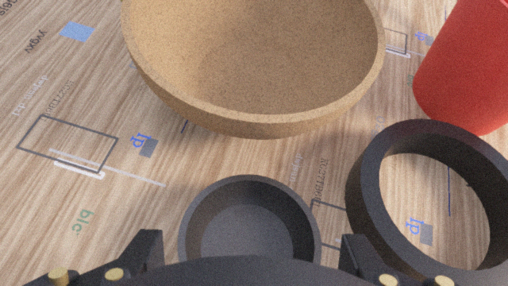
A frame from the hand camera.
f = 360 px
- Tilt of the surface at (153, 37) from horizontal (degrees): 58
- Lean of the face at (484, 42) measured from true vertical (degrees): 4
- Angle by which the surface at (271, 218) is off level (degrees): 1
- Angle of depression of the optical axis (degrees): 58
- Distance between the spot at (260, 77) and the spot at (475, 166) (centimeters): 14
